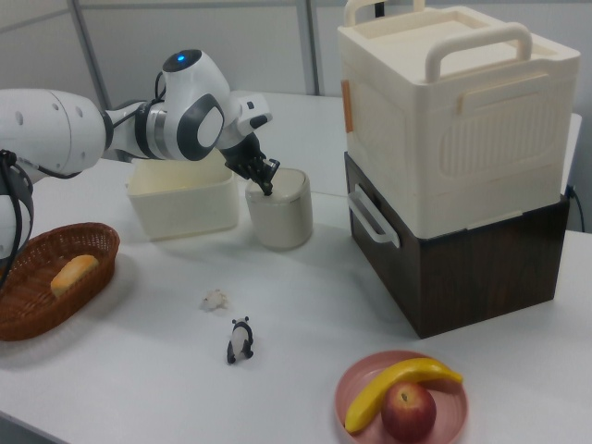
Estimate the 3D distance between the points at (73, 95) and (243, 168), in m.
0.439
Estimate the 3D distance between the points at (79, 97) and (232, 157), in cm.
36.9
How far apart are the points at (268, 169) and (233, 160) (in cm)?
7.5
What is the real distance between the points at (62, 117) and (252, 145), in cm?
42.3
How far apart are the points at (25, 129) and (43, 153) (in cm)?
3.6
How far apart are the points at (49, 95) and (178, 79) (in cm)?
24.7
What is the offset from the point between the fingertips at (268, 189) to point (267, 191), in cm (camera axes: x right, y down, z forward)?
-0.1, 0.7, -1.4
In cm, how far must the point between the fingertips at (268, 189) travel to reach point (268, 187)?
2.5
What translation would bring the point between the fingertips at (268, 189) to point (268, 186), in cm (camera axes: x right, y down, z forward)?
0.1, -0.4, -2.7
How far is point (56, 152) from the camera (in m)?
0.672
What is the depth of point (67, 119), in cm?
68.4
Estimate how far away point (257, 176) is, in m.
1.112
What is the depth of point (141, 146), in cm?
92.4
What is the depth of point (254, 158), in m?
1.069
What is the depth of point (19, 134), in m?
0.630
